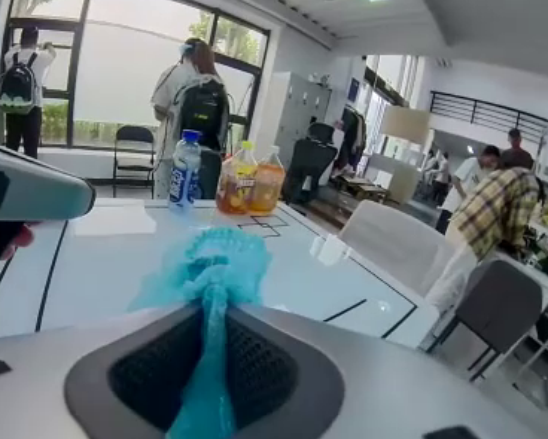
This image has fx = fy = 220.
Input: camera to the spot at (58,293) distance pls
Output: Approximately 21 cm.
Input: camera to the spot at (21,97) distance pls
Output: Approximately 96 cm.
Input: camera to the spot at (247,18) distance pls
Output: Approximately 253 cm.
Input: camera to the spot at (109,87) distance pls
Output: Approximately 194 cm.
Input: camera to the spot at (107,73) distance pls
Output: Approximately 186 cm.
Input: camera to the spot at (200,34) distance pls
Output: Approximately 232 cm.
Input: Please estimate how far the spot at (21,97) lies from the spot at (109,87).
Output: Approximately 116 cm.
